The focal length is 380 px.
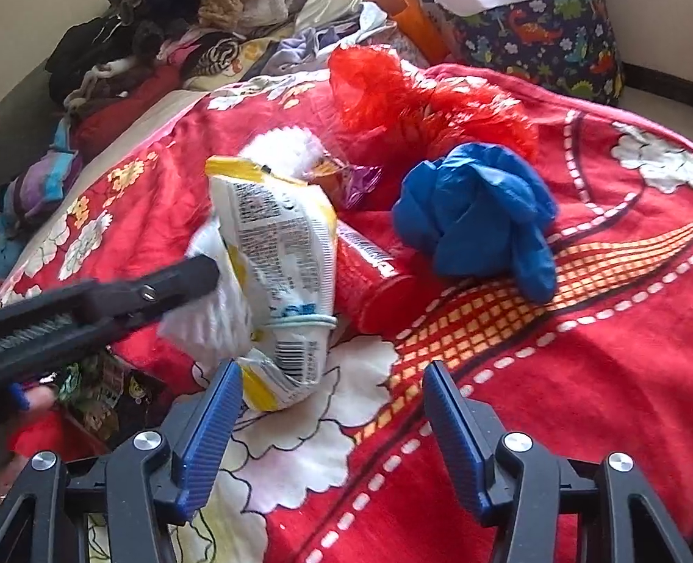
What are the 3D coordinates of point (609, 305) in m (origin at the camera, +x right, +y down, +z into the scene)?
(0.101, 0.010, 0.118)

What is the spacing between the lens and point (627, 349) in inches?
4.10

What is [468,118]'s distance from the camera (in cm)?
16.6

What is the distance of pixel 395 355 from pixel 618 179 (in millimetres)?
146

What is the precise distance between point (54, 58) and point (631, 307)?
6.577 feet

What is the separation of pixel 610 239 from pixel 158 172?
0.456 m

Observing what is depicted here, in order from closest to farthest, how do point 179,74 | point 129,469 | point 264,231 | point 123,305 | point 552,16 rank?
1. point 129,469
2. point 123,305
3. point 264,231
4. point 552,16
5. point 179,74

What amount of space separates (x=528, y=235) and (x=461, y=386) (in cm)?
6.2

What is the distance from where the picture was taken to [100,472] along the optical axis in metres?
0.066

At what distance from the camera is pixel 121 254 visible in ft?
0.895

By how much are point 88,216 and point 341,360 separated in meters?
0.480

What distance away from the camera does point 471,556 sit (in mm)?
87

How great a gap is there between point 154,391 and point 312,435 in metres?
0.078

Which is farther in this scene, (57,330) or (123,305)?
(123,305)

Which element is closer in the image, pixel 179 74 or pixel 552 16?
pixel 552 16

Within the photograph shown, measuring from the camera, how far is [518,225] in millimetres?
132

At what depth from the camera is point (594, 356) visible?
0.108 m

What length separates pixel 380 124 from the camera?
22.0 cm

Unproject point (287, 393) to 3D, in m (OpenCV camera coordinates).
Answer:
(-0.022, 0.042, 0.135)

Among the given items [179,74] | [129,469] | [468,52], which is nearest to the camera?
[129,469]

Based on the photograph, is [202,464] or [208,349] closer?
[202,464]

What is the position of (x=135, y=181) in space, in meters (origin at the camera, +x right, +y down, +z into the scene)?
(-0.287, -0.136, 0.440)

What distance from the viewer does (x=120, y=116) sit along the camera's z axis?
1.137 metres
